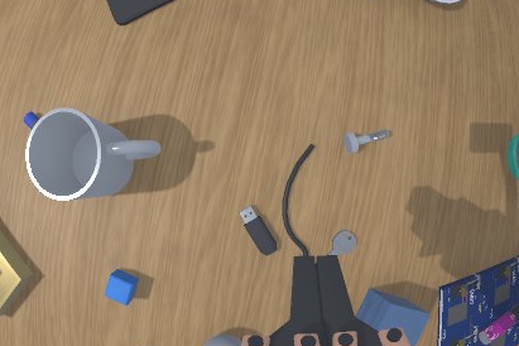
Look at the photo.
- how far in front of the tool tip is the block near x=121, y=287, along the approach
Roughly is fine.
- 0.08 metres
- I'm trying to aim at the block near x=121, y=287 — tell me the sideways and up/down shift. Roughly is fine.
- 0.15 metres left, then 0.12 metres down
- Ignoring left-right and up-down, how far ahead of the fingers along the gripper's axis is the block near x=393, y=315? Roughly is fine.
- 0.08 metres
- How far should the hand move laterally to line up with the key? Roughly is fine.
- 0.05 metres right
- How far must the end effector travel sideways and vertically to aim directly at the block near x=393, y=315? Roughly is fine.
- 0.09 metres right, then 0.15 metres down
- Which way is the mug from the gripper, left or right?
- left
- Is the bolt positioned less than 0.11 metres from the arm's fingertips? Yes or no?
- no
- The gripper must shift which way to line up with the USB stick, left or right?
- left
